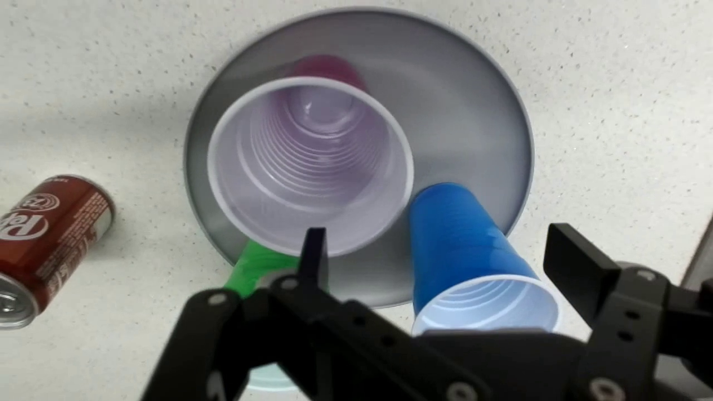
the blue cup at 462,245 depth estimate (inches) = 10
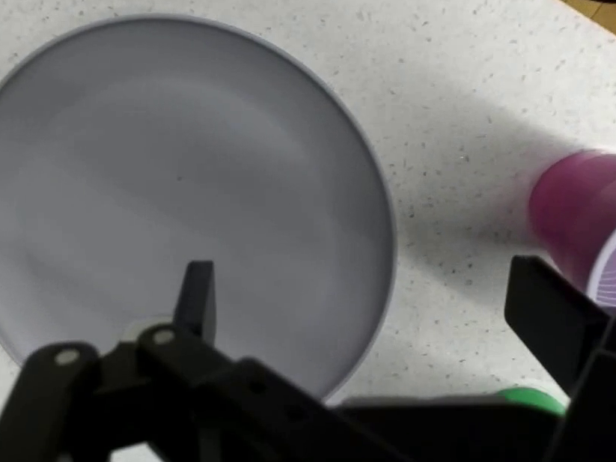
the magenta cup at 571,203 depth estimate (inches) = 10
